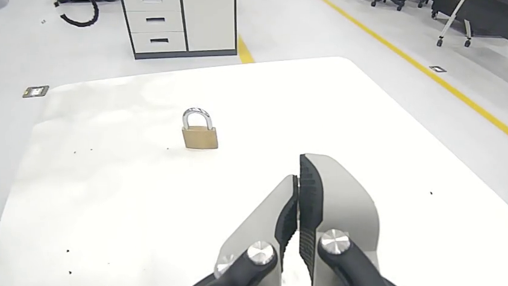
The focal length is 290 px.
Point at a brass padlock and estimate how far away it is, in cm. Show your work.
Pixel: (196, 136)
Opposite edges: (182, 129), (213, 127)
Span in pixels = sqrt((213 - 182)**2 + (129 - 127)**2) = 31 px
True span ~ 4.4 cm
Depth = focal length * true span / span in pixels = 290 * 4.4 / 31 = 41.2 cm
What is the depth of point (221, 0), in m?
2.121
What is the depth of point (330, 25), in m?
3.191
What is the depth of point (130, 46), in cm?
238.2
